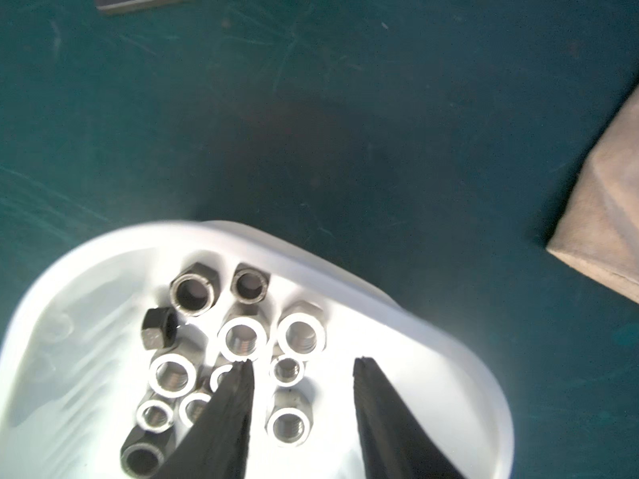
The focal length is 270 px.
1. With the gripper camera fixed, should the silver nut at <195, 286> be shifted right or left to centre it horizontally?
right
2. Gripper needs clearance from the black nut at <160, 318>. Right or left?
right
